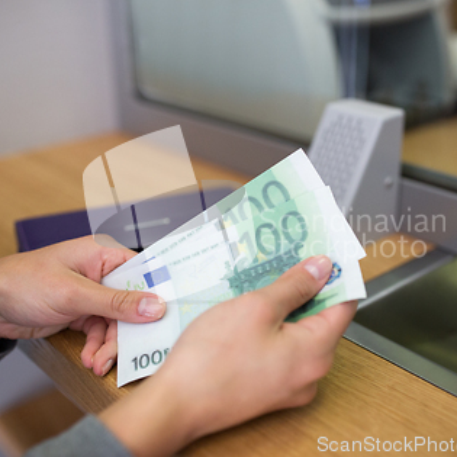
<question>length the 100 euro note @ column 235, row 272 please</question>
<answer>I'd say 5.5 in.</answer>
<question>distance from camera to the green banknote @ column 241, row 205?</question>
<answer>It's about 18.5 in away.</answer>
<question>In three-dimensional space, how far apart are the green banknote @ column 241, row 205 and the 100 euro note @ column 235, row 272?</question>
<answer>I get 1.5 in.</answer>
